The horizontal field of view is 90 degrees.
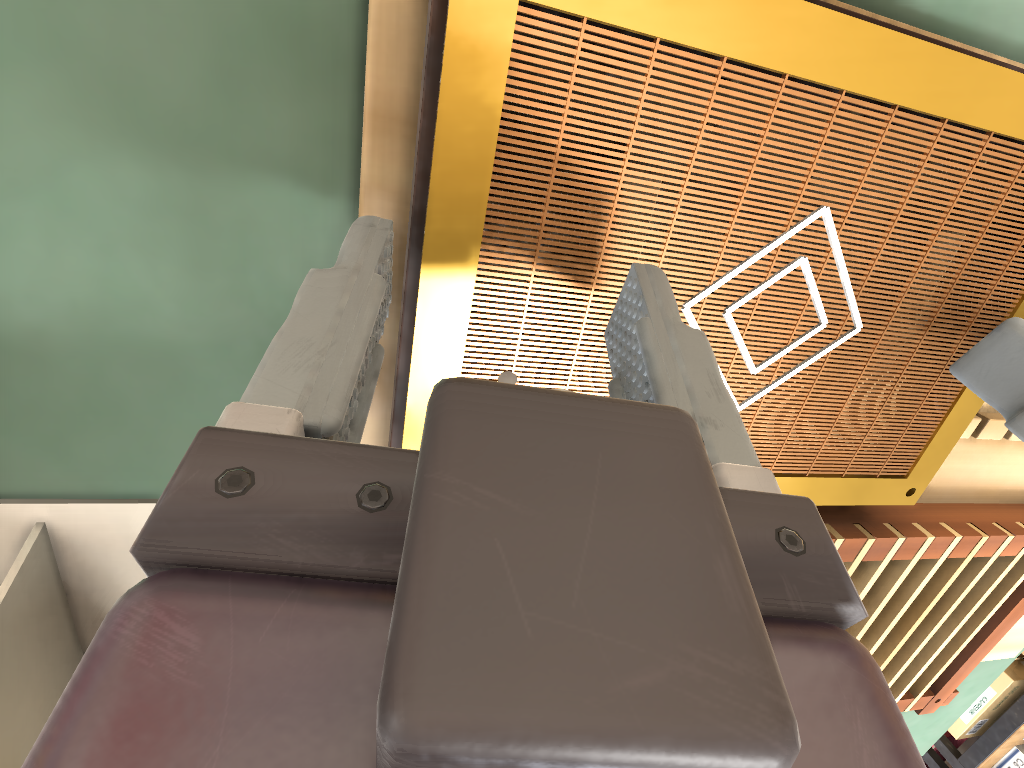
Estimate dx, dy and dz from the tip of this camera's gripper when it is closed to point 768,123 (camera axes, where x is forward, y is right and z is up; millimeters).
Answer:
(11, 85, 54)

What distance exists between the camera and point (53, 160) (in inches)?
6.32

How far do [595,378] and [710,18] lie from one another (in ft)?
0.39

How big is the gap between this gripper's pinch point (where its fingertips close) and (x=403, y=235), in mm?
54

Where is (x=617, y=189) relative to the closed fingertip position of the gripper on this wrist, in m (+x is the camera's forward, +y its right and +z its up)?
(0.011, 0.036, 0.032)

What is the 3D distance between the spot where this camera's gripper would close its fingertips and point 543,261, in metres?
0.02

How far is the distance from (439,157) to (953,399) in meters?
0.27

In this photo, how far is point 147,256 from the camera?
0.18 metres

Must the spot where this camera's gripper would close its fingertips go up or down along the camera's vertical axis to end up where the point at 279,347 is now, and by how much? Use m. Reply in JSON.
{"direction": "down", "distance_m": 0.024}

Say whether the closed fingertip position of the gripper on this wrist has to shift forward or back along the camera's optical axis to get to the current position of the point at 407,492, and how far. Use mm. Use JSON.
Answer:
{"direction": "back", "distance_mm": 85}

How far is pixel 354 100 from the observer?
170 mm

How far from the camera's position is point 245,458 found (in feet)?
0.23

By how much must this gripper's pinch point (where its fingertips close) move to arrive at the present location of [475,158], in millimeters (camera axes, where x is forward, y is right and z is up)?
(-4, -10, 36)

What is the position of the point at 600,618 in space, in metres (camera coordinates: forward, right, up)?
(0.040, 0.007, -0.018)

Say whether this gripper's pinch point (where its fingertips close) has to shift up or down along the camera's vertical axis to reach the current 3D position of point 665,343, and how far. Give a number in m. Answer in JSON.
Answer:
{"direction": "down", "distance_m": 0.021}

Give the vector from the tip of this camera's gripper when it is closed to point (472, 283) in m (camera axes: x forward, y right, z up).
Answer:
(0.014, -0.012, 0.002)

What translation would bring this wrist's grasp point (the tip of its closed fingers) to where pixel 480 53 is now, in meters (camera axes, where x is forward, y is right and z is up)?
(-0.016, -0.007, 0.059)

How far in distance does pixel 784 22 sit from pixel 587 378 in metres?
0.13

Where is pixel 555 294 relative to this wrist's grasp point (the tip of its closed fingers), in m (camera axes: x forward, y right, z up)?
(0.024, 0.016, 0.000)

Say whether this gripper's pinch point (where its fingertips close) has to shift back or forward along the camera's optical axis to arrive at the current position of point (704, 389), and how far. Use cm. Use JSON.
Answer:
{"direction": "back", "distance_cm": 4.3}
